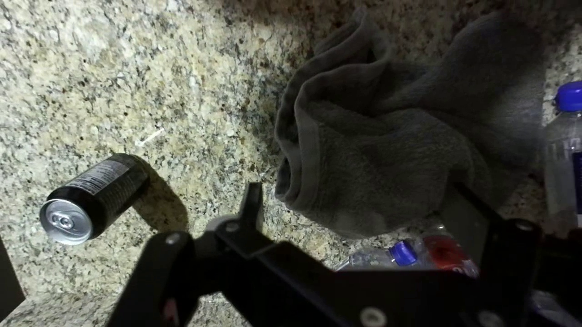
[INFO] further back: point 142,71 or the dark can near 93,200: Point 142,71
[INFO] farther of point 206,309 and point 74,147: Point 206,309
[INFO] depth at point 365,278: 9.3 cm
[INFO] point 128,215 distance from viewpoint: 47.9 cm
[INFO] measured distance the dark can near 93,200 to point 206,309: 27.2 cm
